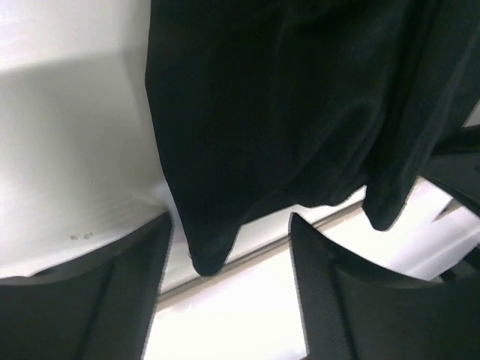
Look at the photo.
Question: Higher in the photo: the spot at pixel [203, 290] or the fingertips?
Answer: The fingertips.

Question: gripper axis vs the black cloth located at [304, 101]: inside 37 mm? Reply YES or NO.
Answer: NO.

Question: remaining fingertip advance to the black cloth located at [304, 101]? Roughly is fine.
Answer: 12 mm.

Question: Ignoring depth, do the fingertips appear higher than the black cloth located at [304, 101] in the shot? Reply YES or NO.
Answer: NO.

